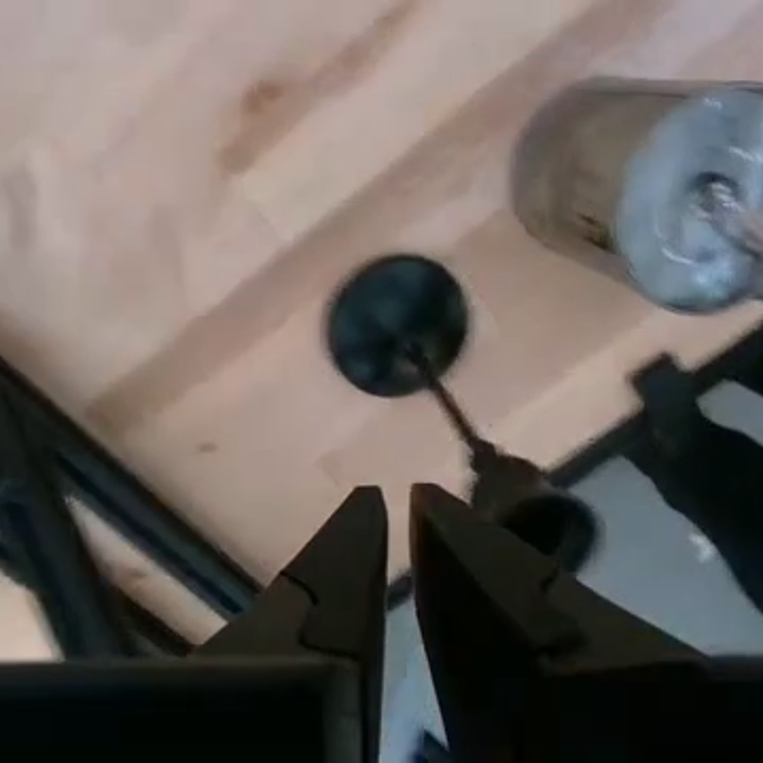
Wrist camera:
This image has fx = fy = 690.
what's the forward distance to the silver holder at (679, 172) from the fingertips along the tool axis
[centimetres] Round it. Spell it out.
Thirteen centimetres
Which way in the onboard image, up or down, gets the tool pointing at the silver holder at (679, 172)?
Up
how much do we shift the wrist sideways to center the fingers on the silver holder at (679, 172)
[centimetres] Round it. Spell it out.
Right ten centimetres
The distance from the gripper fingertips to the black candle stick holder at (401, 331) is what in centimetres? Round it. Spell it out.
Twenty-two centimetres
